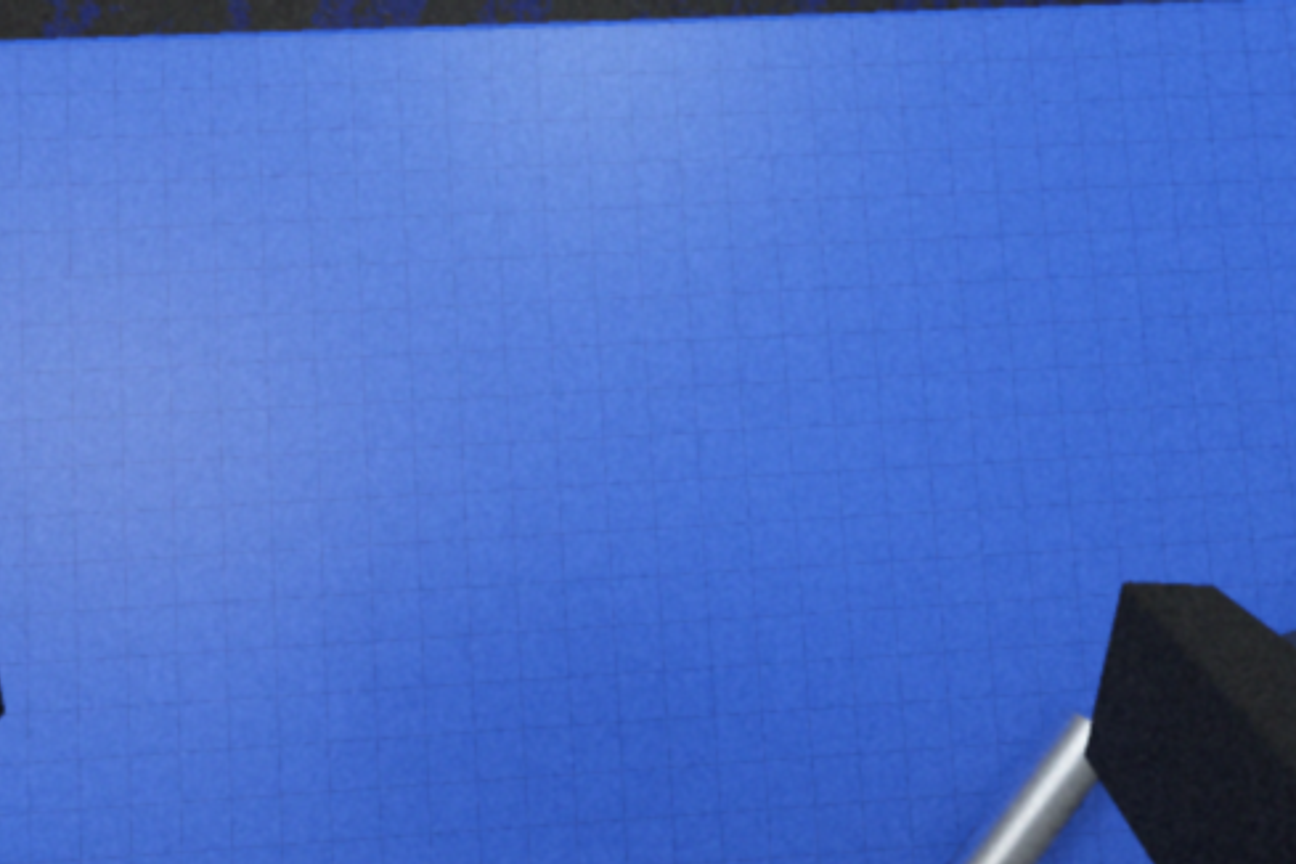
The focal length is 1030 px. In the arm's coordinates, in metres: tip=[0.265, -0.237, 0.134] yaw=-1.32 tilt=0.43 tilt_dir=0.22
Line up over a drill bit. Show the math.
Drill bit: at (1011, 838)
Spot straight below the gripper: (584, 608)
Gap right in the image ≈ 0.072 m
Gap up in the image ≈ -0.033 m
Image right, in the arm's axes = (cos(yaw), sin(yaw)) = (cos(-1.32), sin(-1.32)) = (0.248, -0.969)
Image up, in the arm's axes = (-sin(yaw), cos(yaw)) = (0.969, 0.248)
Move = gap right × image right + gap up × image up = 0.072 × (0.248, -0.969) + (-0.033) × (0.969, 0.248) = (-0.014, -0.078) m
New position = tip + move = (0.265, -0.237) + (-0.014, -0.078) = (0.251, -0.315) m
Distance to move = √((-0.014)² + (-0.078)²) = 0.079 m
Lined up before moving (within 0.02 m)? 0.079 ≥ 0.02, so no
